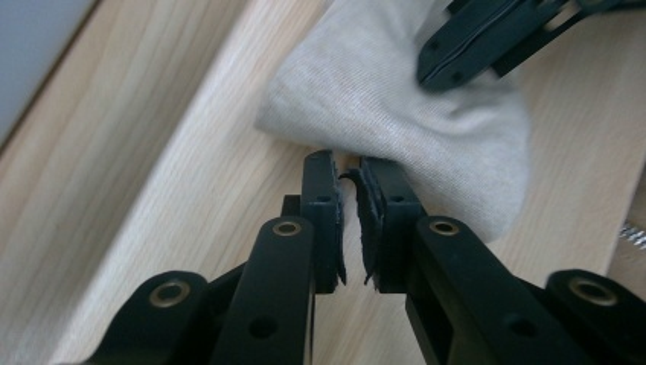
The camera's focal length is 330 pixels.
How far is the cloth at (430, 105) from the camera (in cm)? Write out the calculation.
True size: about 6.8 cm
Endpoints: (302, 42), (527, 154)
Apparent size = sqrt((527 - 302)^2 + (154 - 42)^2) = 251 px
Distance = focal length * true size / apparent size = 330 * 6.8 / 251 = 8.9 cm
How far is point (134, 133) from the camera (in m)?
0.115
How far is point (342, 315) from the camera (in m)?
0.119
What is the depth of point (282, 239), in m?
0.072
